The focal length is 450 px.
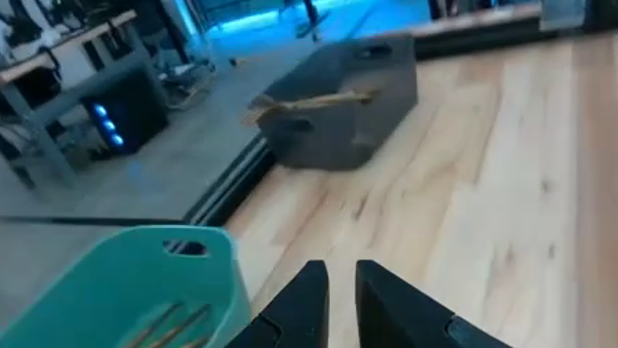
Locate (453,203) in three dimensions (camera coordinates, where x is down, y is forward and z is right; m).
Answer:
(0.026, 0.386, 0.124)

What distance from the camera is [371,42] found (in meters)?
0.606

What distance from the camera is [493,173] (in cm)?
40.5

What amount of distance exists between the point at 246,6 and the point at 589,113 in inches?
174.92

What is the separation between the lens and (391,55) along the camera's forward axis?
1.912 feet

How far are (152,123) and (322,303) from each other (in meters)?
3.581

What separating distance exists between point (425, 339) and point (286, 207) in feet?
1.313

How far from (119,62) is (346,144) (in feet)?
11.029

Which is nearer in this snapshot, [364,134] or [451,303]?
[451,303]

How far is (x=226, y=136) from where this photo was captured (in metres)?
2.944

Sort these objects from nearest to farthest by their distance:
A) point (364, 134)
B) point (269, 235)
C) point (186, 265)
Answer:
point (186, 265), point (269, 235), point (364, 134)

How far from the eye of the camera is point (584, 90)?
0.475 meters

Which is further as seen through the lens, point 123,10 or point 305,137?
point 123,10

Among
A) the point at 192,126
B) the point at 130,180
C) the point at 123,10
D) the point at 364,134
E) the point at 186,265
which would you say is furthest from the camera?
the point at 123,10

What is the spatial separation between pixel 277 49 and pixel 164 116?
4.461ft

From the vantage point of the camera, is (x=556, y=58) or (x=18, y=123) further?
(x=18, y=123)

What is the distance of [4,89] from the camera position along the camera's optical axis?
278.1cm

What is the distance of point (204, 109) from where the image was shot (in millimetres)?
3582

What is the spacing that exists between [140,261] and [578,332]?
1.027ft

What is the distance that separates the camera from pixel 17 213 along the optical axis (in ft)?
9.804

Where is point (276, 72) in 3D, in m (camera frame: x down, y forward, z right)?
(-0.835, 3.763, -0.271)

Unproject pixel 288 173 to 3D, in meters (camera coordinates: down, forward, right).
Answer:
(0.000, 0.523, -0.024)

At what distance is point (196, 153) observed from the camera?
2.859 metres
